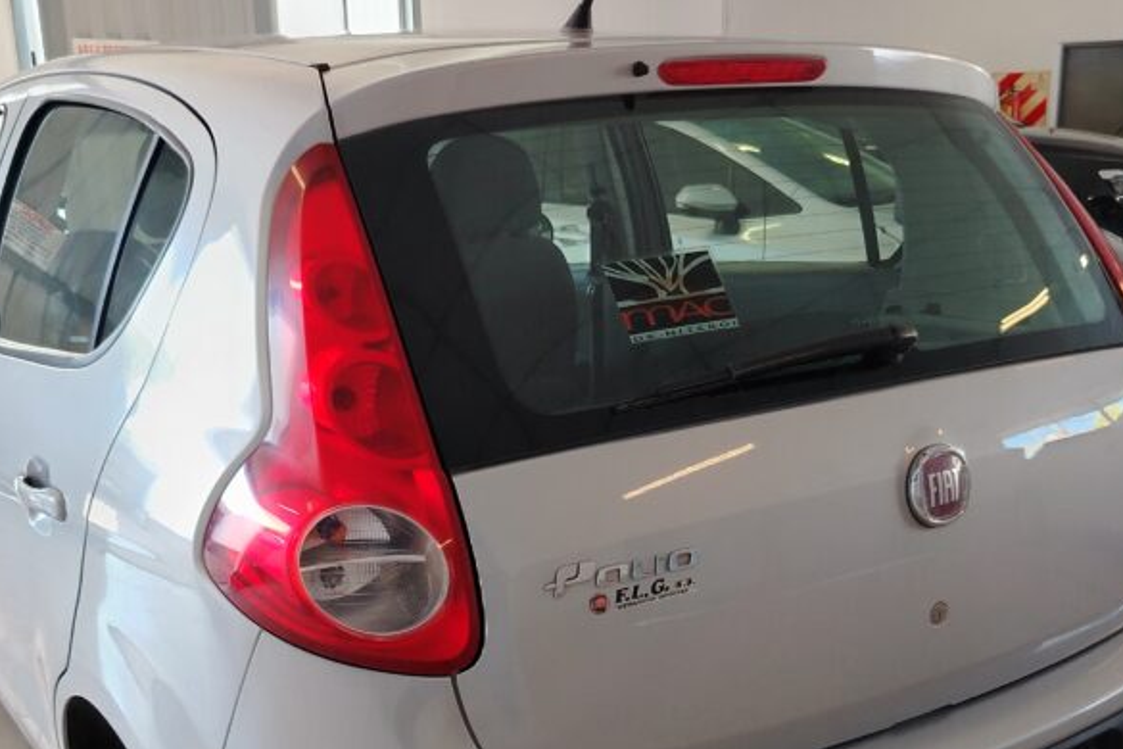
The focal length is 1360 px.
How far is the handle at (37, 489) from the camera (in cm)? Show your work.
Opposite edges: (26, 466), (63, 522)
Actual size: about 8.9 cm
Size in the image = sqrt((63 - 26)^2 + (522 - 466)^2) = 67 px
Distance = focal length * actual size / size in the image = 1360 * 8.9 / 67 = 180.7 cm
